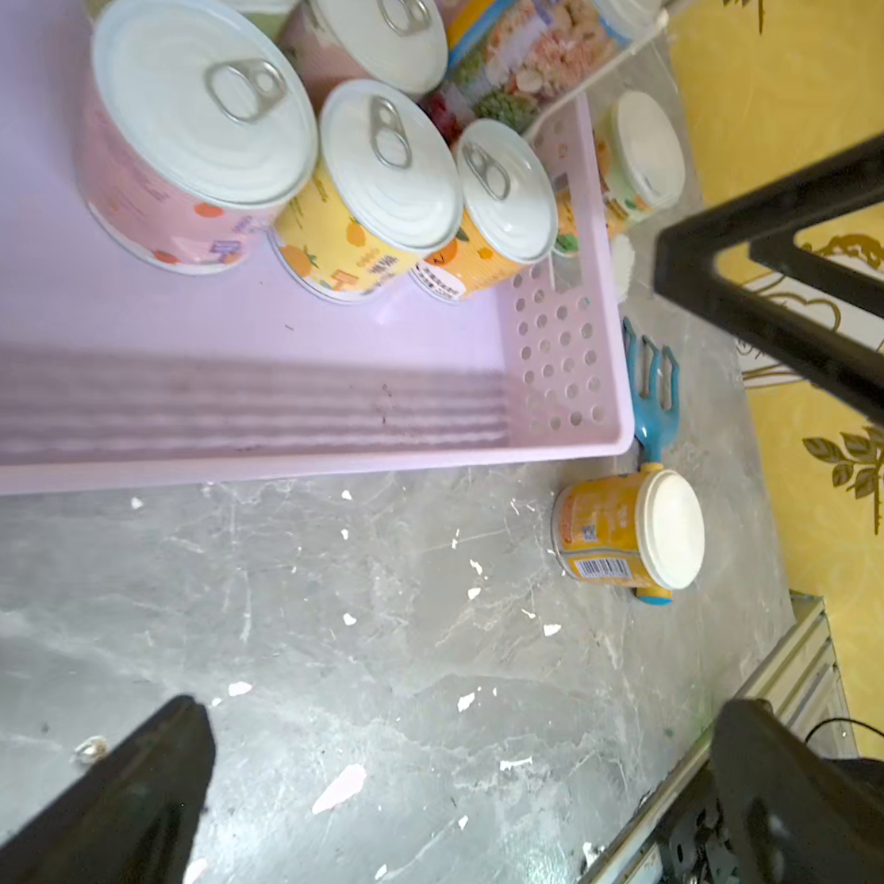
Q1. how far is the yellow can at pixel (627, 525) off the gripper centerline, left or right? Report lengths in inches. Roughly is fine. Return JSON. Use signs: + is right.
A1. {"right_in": 4}

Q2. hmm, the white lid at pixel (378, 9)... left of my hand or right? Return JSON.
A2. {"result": "left"}

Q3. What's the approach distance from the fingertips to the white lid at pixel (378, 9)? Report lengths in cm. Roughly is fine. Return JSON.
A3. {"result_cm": 24}

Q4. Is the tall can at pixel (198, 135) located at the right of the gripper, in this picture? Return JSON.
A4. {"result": false}

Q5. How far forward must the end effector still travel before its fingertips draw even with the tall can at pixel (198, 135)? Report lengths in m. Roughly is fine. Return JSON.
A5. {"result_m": 0.15}

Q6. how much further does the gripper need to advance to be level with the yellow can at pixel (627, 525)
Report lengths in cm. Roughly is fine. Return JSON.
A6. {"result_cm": 19}

